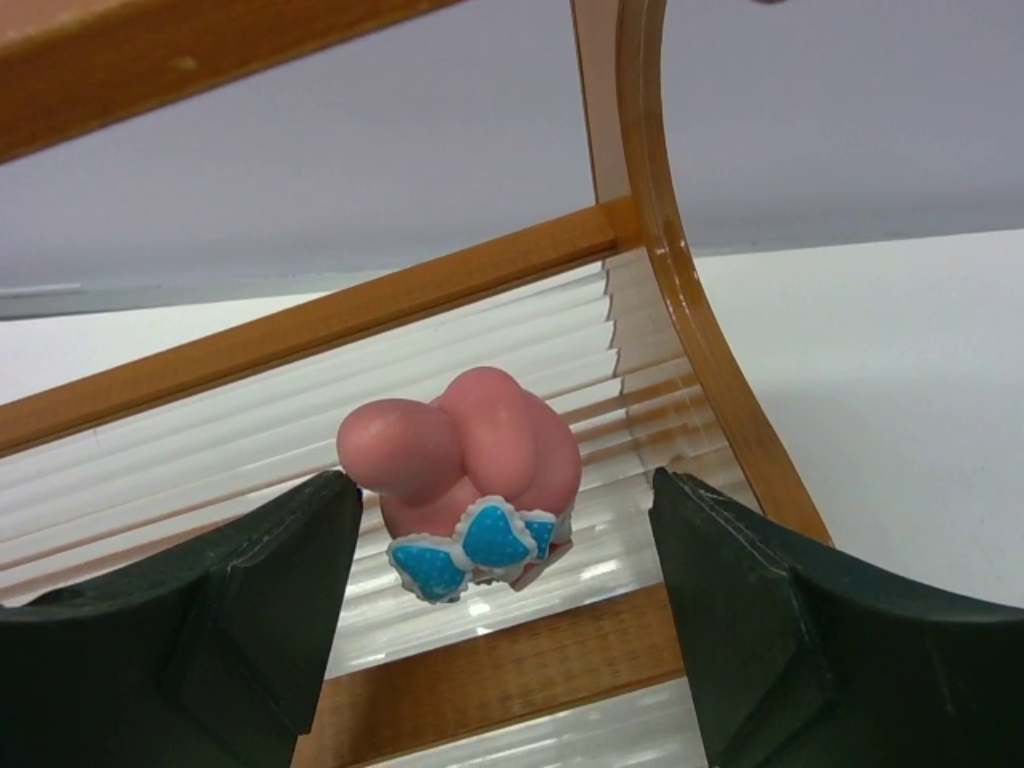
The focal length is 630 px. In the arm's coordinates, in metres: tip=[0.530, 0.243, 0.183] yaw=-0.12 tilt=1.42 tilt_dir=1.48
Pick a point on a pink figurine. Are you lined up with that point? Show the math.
Pink figurine: pixel (474, 471)
Spot straight below the gripper: (496, 460)
Error right in the picture: about 0.004 m
Error up in the picture: about -0.016 m
Picture right, in the arm's axes = (cos(yaw), sin(yaw)) = (cos(-0.12), sin(-0.12)) = (0.993, -0.120)
Picture up, in the arm's axes = (-sin(yaw), cos(yaw)) = (0.120, 0.993)
Move = error right * picture right + error up * picture up = 0.004 * (0.993, -0.120) + (-0.016) * (0.120, 0.993) = (0.002, -0.016) m
New position = tip + move = (0.530, 0.243) + (0.002, -0.016) = (0.532, 0.227) m
Distance to move = sqrt(0.002^2 + (-0.016)^2) = 0.016 m
Lined up (within 0.02 m)? 0.016 < 0.02, so yes
